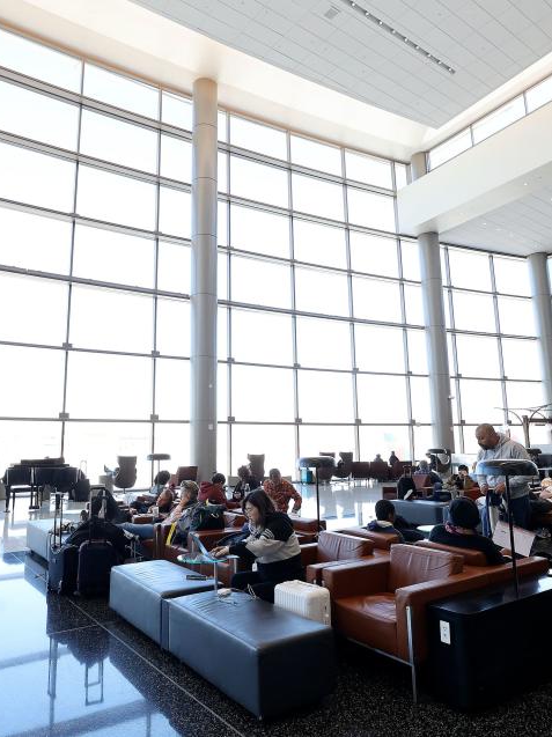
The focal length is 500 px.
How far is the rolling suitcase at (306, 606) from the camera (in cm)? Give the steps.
Endpoints: (274, 588), (331, 610)
Physical span ~ 36.2 cm
Span in the image = sqrt((331 - 274)**2 + (610 - 588)**2) = 61 px
Depth = focal length * physical span / span in the image = 500 * 36.2 / 61 = 296.7 cm
